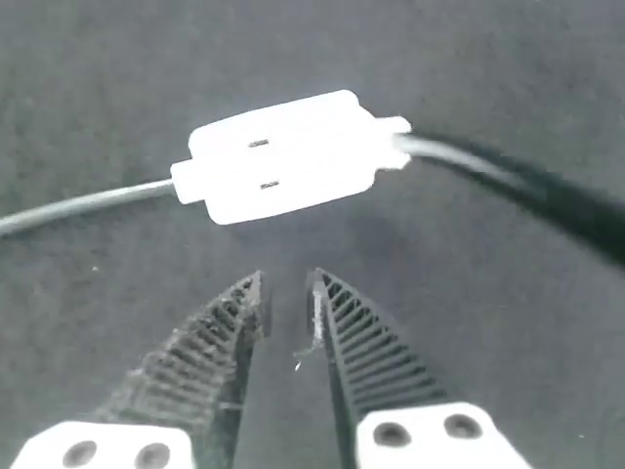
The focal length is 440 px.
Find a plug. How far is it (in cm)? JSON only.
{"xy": [261, 163], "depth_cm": 11.9}
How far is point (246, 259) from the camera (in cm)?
14.6
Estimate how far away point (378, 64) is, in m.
0.145
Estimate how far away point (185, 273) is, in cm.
14.4
